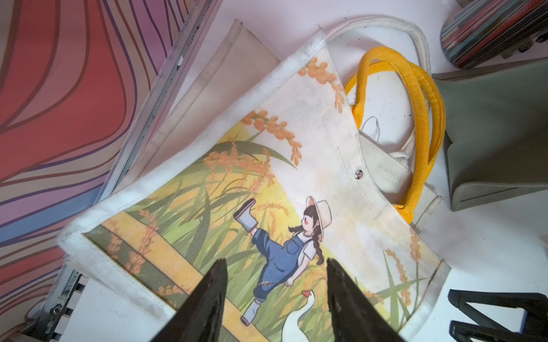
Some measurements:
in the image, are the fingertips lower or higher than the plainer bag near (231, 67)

lower

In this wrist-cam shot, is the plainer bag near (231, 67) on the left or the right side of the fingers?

left

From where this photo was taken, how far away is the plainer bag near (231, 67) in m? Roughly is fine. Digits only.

0.22

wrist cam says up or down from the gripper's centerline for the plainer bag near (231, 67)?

up

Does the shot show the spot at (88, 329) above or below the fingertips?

below

